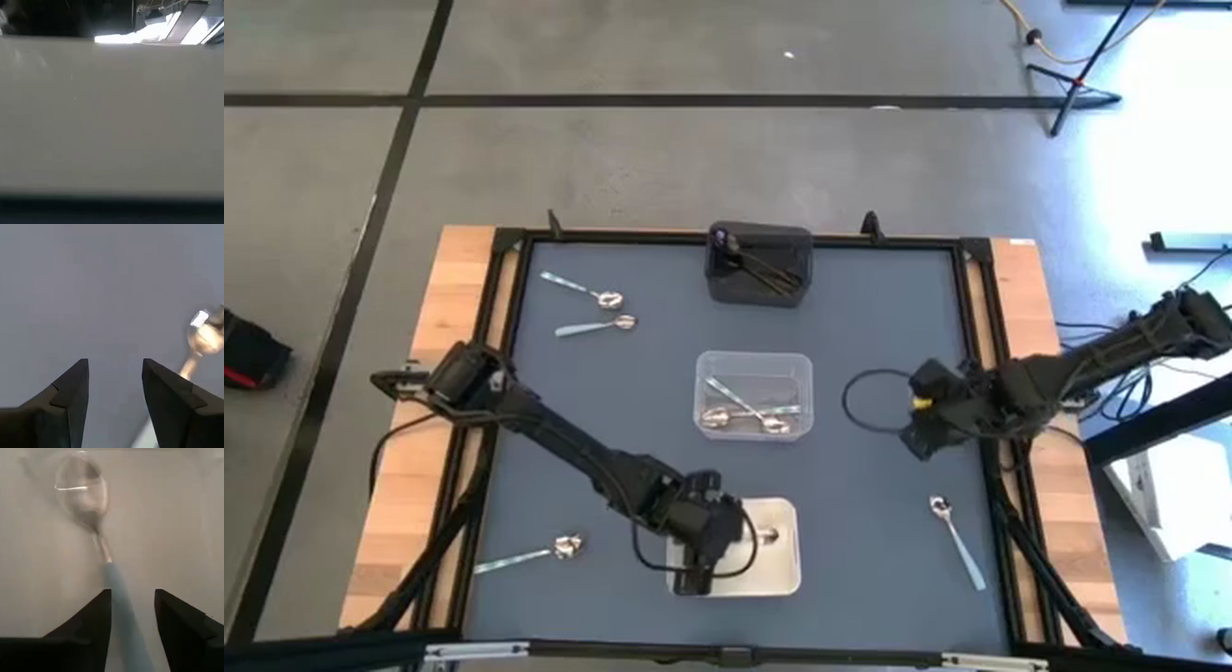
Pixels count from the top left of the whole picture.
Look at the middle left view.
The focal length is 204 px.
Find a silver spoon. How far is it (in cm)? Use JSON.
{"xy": [207, 330], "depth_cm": 17.3}
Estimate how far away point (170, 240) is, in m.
0.180
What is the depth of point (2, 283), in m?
0.180
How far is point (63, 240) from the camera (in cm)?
18.1
